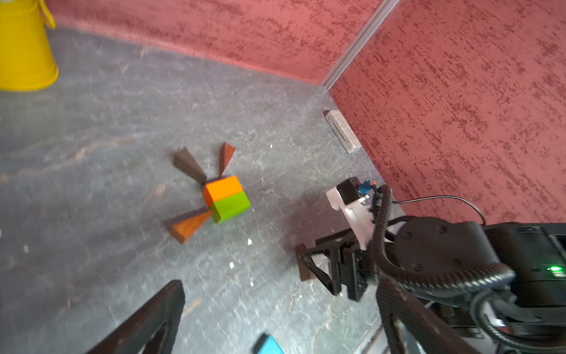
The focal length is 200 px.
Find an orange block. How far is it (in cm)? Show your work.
Location: (223, 188)
Edge pixels: (204, 197), (238, 180)
Apparent size = sqrt((238 - 204)**2 + (197 - 180)**2) = 38 px
Real size ~ 6.5 cm
Depth = focal length * real size / apparent size = 200 * 6.5 / 38 = 34.2 cm
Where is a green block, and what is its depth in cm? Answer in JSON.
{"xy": [230, 205], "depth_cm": 33.9}
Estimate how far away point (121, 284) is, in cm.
24.3
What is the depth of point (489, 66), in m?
0.545
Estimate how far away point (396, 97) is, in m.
0.725
